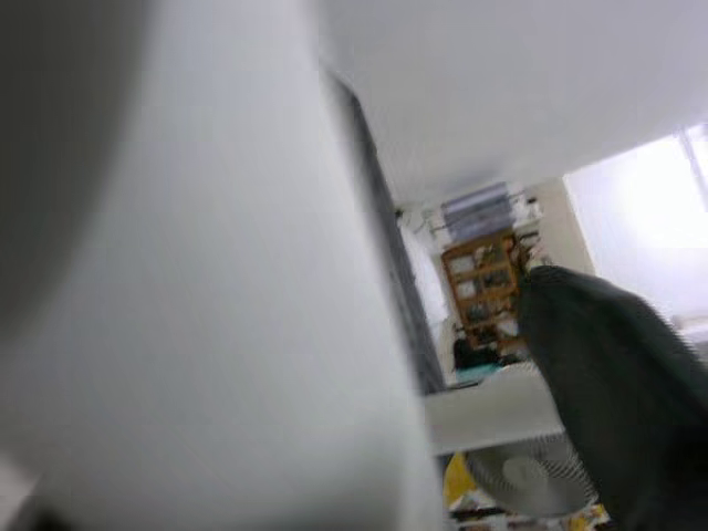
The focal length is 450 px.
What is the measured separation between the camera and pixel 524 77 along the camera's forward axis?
0.86m

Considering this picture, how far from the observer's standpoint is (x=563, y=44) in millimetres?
822

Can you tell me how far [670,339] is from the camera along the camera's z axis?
0.06m

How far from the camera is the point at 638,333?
0.211 feet

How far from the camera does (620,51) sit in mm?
867

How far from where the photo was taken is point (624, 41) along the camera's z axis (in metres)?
0.85

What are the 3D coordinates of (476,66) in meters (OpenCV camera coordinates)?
(0.223, -0.346, 0.813)

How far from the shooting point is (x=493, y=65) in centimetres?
82.0

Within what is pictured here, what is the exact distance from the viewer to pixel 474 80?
0.83 m

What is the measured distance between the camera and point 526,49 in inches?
31.83

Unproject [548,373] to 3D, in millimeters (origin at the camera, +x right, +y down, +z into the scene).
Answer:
(37, 23, 85)
